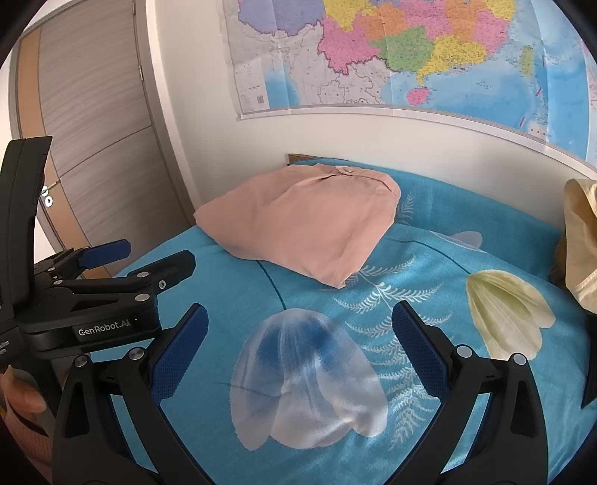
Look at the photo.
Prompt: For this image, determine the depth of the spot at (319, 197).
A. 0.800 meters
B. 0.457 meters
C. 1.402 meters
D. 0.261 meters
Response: D

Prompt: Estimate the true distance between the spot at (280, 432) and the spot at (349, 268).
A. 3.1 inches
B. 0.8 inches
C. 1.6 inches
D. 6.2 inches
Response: D

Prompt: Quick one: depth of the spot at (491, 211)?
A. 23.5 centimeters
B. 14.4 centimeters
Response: A

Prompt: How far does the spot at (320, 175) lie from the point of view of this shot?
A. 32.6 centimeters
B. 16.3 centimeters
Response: A

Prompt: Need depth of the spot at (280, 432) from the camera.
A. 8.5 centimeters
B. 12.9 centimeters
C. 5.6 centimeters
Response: B

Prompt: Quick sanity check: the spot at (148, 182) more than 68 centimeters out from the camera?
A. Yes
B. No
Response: A

